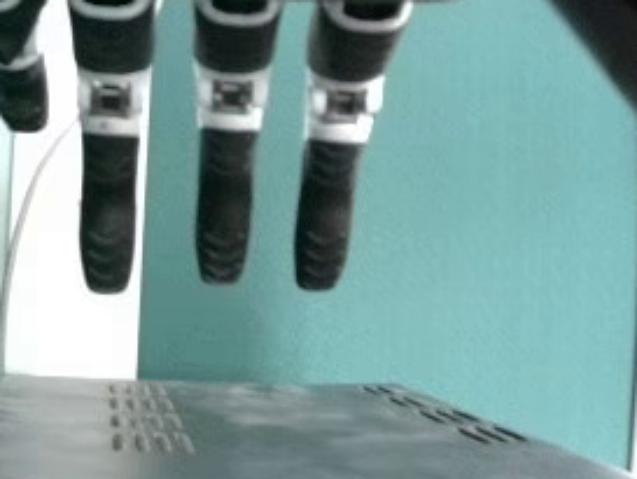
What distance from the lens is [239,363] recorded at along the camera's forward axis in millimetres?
773

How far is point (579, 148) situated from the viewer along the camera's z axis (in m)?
0.871

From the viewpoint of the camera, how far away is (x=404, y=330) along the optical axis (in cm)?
81.4

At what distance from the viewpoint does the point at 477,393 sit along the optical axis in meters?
0.833

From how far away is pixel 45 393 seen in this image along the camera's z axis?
1.646ft

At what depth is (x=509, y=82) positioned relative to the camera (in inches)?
33.42

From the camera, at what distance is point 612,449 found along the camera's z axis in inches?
34.58

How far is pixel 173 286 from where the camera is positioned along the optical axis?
2.495 feet

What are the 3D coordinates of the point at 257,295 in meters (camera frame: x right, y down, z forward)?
(-0.052, 0.049, 0.778)

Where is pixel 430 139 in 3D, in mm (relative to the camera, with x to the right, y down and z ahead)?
(104, -91, 824)

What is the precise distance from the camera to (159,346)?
75.4cm

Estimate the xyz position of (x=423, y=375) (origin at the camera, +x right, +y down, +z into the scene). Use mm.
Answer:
(97, 123, 819)
